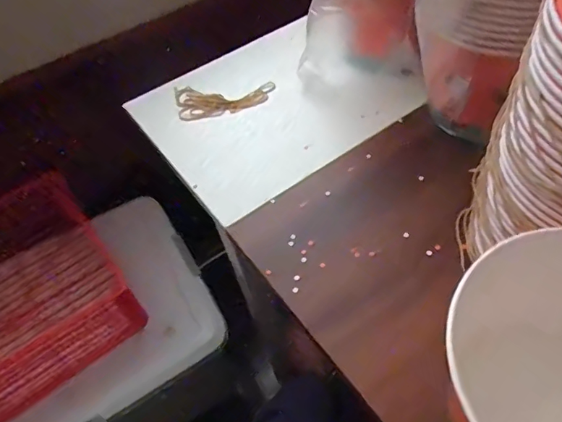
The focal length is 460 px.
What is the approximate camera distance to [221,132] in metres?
0.614

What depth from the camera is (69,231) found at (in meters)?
0.701

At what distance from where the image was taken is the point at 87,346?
85.4 cm

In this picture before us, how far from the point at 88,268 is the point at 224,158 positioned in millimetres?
348

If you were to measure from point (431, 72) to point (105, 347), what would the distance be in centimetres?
73.5

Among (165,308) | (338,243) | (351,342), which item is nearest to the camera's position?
(351,342)

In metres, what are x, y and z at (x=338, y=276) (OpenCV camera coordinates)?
(0.057, 0.064, 0.459)

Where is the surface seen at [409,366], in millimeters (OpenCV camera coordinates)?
(113, 135, 405)

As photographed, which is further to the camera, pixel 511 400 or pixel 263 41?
pixel 263 41

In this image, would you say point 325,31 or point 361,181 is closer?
point 361,181

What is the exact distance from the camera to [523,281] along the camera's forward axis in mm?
373

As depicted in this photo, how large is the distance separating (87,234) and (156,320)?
26.5cm

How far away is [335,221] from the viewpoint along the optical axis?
0.497m

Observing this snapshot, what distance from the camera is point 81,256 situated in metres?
0.748

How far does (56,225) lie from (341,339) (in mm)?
460

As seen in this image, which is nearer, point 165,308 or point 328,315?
point 328,315

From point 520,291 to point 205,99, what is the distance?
46.3cm

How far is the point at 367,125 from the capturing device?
601mm

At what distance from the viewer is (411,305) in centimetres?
43.3

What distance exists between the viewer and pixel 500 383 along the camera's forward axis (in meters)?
0.374

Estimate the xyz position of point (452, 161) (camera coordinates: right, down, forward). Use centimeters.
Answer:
(19.5, -5.6, 51.6)

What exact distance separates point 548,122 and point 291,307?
0.874ft

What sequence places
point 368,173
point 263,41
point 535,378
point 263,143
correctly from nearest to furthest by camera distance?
point 535,378, point 368,173, point 263,143, point 263,41
